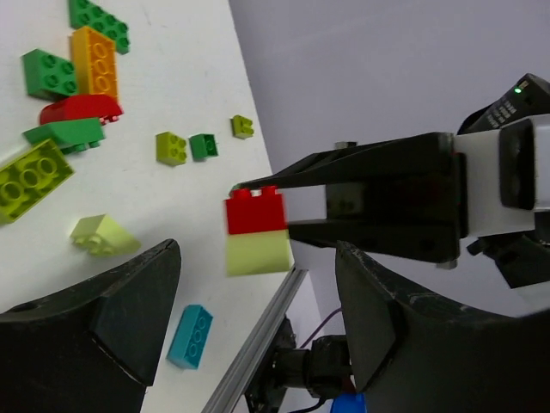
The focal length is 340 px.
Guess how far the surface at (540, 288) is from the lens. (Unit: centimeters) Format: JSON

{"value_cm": 28.6}

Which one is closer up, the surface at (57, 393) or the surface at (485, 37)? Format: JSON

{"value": "surface at (57, 393)"}

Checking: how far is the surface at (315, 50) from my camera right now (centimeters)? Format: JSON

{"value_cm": 67.4}

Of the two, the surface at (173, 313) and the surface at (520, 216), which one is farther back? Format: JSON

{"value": "surface at (173, 313)"}

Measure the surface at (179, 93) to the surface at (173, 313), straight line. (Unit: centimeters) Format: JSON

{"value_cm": 28.4}

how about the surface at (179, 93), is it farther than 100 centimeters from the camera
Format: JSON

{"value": false}

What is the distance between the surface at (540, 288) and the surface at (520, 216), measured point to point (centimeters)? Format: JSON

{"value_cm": 16.3}

